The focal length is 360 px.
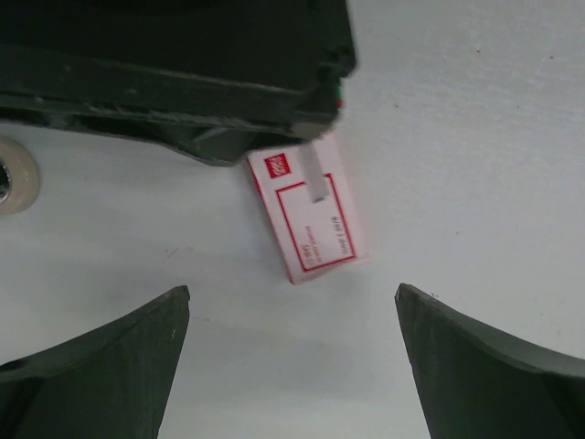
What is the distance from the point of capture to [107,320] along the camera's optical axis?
0.191 metres

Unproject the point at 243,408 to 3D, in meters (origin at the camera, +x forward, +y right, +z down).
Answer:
(0.210, -0.035, 0.115)

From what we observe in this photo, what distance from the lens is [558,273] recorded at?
0.187m

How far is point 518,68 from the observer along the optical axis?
15.7cm

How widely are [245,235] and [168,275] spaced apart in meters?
0.047

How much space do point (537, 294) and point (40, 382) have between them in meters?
0.217

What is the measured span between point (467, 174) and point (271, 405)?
0.170m

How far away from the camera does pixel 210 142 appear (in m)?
0.120

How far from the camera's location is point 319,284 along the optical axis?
0.186 m

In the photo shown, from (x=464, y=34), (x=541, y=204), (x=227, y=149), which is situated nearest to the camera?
(x=227, y=149)

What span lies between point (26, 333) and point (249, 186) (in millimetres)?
154

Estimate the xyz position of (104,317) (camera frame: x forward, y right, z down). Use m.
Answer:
(0.190, -0.108, 0.055)

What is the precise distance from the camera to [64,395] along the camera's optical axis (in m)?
0.067

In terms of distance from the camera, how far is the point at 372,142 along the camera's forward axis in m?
0.165

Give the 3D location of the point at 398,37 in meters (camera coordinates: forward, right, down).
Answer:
(0.152, 0.042, -0.077)

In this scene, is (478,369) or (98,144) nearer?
(478,369)

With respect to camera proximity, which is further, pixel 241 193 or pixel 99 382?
pixel 241 193

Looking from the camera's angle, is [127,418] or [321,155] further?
[321,155]

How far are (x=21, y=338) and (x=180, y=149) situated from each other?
163 mm

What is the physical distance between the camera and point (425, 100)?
16.0 cm

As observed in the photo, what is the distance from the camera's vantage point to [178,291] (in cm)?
13.7

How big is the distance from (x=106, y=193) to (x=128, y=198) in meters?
0.011

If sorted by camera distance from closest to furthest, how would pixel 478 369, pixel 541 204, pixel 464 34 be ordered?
1. pixel 478 369
2. pixel 464 34
3. pixel 541 204
